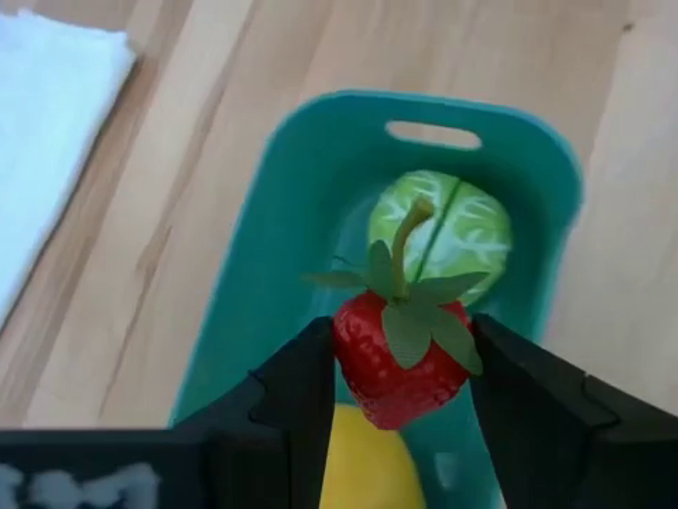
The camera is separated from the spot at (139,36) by 28.9 centimeters.
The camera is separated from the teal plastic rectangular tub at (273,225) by 17.0 centimeters.
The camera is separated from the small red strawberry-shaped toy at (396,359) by 8.8 centimeters.
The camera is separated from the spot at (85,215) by 26.8 centimeters.
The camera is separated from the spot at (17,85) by 29.6 centimeters.
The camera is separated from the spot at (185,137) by 25.7 centimeters.
